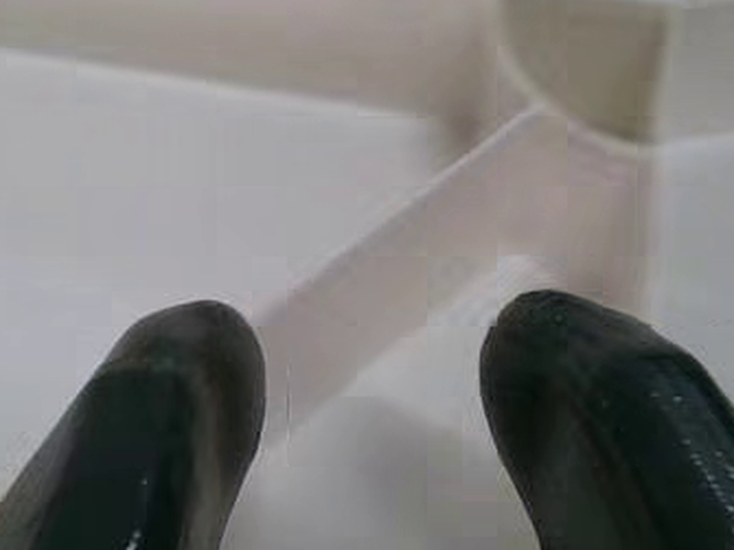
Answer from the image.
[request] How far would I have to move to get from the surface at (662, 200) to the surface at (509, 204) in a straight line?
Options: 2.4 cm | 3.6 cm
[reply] 2.4 cm
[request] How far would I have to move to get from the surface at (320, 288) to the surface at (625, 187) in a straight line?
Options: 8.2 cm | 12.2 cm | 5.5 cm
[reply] 5.5 cm
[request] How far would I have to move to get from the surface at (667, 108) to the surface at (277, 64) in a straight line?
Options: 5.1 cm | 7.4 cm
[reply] 7.4 cm
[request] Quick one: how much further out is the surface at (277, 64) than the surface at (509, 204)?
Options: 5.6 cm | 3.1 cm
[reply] 3.1 cm
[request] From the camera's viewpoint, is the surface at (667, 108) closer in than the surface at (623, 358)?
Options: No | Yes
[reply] No
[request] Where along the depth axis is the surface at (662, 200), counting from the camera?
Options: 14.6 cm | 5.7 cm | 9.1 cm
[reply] 14.6 cm
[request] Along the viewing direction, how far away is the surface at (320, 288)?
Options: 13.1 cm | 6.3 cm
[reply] 13.1 cm
